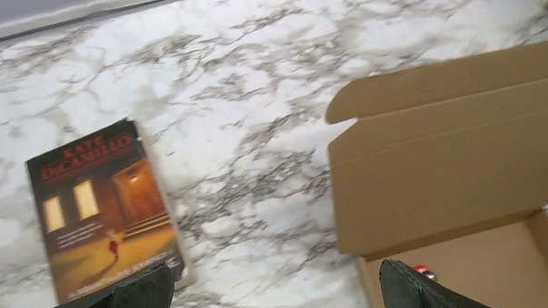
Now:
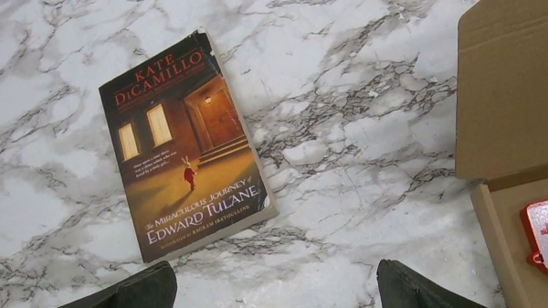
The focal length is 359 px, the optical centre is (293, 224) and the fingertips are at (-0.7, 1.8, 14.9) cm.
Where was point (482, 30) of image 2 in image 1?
[345, 152]
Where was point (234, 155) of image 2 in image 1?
[156, 230]
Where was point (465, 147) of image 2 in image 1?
[342, 230]
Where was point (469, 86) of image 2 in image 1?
[341, 188]
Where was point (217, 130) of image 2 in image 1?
[142, 206]
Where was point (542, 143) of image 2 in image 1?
[400, 226]
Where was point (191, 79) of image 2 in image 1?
[118, 160]
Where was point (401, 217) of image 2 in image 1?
[300, 282]
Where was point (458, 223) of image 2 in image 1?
[345, 287]
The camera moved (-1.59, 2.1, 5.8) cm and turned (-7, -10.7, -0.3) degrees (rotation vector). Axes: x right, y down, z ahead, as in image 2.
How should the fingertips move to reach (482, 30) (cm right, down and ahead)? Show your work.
Same point in image 1: (345, 152)
Lens distortion: small
Corrected for the turn = (345, 152) rotated by (7, 10.7, 0.3) degrees = (420, 101)
Shift in y = 101 - 30 = 71 px
Pixels from centre = 101 - 224 = -123 px
Depth = (focal length * move down - pixels from centre * move ahead) / shift = (359 * 2.1 - (-123) * 5.8) / 71 = (753.9 - (-713.4)) / 71 = 1467.3 / 71 = 20.7 cm
Right of the camera ≈ 11.0 cm
Down from the camera ≈ -11.3 cm
Offset = (right, down, depth) - fingertips = (11.0, -11.3, 20.7) - (-0.7, 1.8, 14.9) = (11.7, -13.1, 5.8) cm
If I closed now, would that point be between the fingertips? no
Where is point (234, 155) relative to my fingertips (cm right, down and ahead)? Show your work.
Same point in image 1: (156, 230)
Lens distortion: small
Corrected for the turn = (156, 230) rotated by (7, 10.7, 0.3) degrees = (228, 186)
Shift in y = 186 - 155 = 31 px
Pixels from centre = 186 - 224 = -38 px
Depth = (focal length * move down - pixels from centre * move ahead) / shift = (359 * 2.1 - (-38) * 5.8) / 31 = (753.9 - (-220.4)) / 31 = 974.3 / 31 = 31.4 cm
Right of the camera = (x - centre x) * depth / focal length = (234 - 293) * 31.4 / 359 = -5.2 cm
Down from the camera = (y - centre y) * depth / focal length = (155 - 224) * 31.4 / 359 = -6.0 cm
Offset = (right, down, depth) - fingertips = (-5.2, -6.0, 31.4) - (-0.7, 1.8, 14.9) = (-4.5, -7.8, 16.5) cm
If I closed now, would that point be between the fingertips? no
